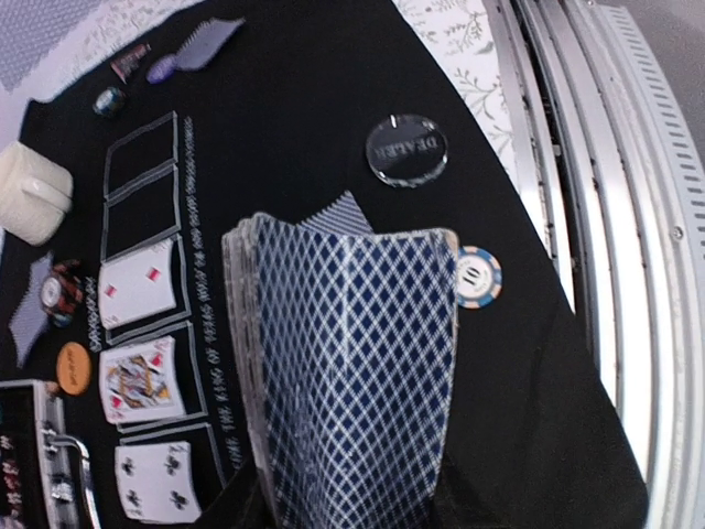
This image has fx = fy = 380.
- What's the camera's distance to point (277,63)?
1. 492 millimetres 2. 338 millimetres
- 2
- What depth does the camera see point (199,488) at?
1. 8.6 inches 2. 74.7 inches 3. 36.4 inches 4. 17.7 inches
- 1
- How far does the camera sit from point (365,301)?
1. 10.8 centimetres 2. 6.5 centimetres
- 2
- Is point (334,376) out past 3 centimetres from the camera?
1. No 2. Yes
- 2
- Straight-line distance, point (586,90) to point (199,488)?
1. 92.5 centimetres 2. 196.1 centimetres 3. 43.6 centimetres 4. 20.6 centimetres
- 3
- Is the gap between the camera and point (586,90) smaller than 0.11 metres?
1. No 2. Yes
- 1
